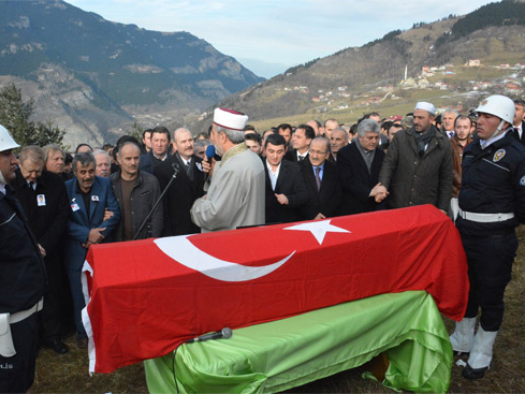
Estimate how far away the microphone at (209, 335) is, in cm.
286.4
